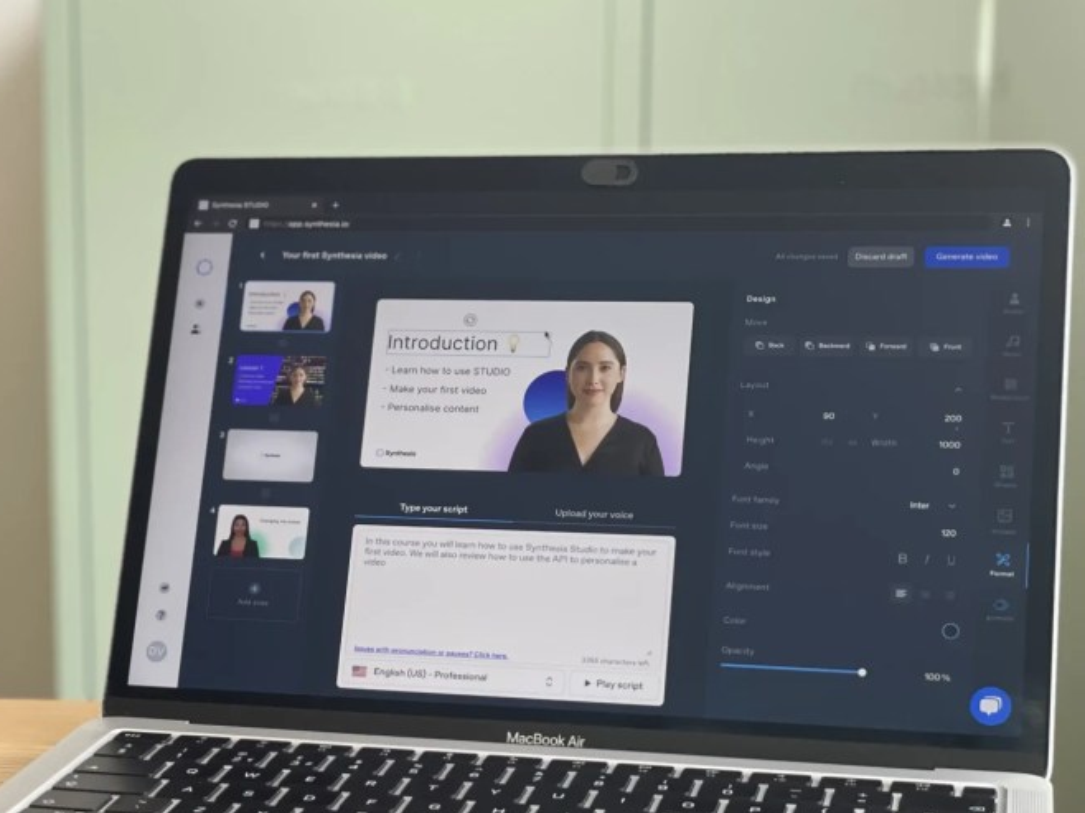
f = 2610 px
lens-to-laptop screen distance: 784 mm
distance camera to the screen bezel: 806 mm
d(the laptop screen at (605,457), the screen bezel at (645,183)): 89 mm
